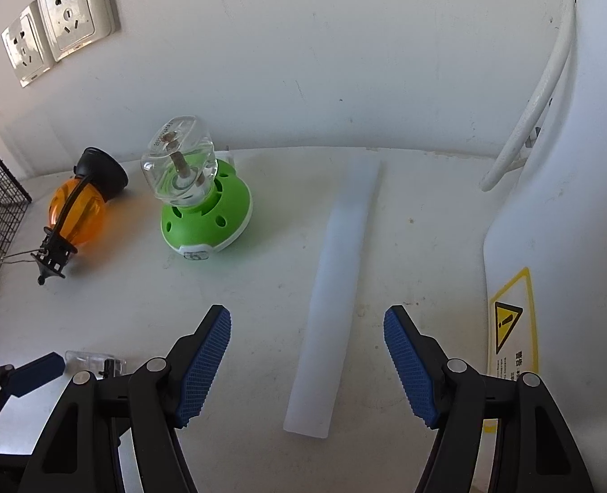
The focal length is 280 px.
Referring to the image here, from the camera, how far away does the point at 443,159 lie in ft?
0.677

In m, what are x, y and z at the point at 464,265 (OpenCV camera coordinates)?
(0.103, 0.013, 0.156)

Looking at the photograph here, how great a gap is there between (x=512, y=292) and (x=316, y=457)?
0.128 m

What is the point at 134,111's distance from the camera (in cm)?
20.1

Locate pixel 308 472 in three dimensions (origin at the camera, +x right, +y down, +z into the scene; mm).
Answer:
(2, 115, 106)

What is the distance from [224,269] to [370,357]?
0.102 meters

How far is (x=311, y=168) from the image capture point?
21.1 centimetres

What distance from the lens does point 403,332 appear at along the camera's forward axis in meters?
0.091

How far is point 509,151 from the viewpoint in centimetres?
7.8

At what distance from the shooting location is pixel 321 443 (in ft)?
0.375

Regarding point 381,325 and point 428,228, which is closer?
point 381,325

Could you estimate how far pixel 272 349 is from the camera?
0.143 m

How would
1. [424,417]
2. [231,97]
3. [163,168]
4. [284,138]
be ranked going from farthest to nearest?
[284,138] → [231,97] → [163,168] → [424,417]

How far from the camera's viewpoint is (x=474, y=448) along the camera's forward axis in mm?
42

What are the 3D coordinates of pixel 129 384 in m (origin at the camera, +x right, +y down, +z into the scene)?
(-0.051, 0.041, 0.062)

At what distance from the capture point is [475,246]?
0.532 feet

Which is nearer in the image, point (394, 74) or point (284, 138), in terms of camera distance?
point (394, 74)

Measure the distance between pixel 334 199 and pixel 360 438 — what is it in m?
0.152

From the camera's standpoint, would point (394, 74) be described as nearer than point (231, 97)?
Yes

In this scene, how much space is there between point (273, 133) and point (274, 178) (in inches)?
1.90

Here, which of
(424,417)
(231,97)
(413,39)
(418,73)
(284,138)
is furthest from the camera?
(284,138)

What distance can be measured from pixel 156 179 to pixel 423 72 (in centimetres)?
19.2

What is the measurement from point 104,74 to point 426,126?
0.948 ft
